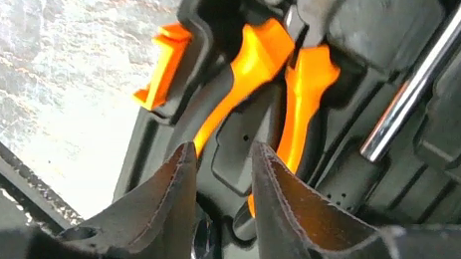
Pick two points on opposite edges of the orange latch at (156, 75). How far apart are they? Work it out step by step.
Actual size ~ 3.9 cm
Opposite edges: (144, 108), (178, 23)
Apparent size = sqrt((178 - 144)**2 + (108 - 23)**2) = 92 px
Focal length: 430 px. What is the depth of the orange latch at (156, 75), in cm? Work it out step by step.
Distance from the camera = focal length * actual size / apparent size = 430 * 3.9 / 92 = 18.2 cm
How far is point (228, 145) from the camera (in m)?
0.197
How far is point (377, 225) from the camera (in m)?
0.172
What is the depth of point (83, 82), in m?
0.266
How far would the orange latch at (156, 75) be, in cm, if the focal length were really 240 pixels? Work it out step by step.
Distance from the camera = focal length * actual size / apparent size = 240 * 3.9 / 92 = 10.2 cm
